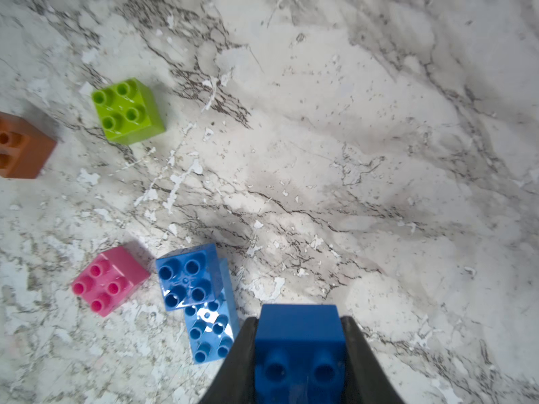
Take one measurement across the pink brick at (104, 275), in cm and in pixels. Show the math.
Physical size: about 3.2 cm
Edge pixels: (91, 262), (125, 297)
Size in pixels = sqrt((125 - 91)^2 + (297 - 262)^2) = 49 px
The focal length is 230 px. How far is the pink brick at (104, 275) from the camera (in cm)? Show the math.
Distance = focal length * physical size / size in pixels = 230 * 3.2 / 49 = 15.0 cm
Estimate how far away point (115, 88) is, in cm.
15.0
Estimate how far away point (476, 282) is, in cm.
19.2
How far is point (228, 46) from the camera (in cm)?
17.4
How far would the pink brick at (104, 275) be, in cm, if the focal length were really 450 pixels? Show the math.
Distance = focal length * physical size / size in pixels = 450 * 3.2 / 49 = 29.4 cm
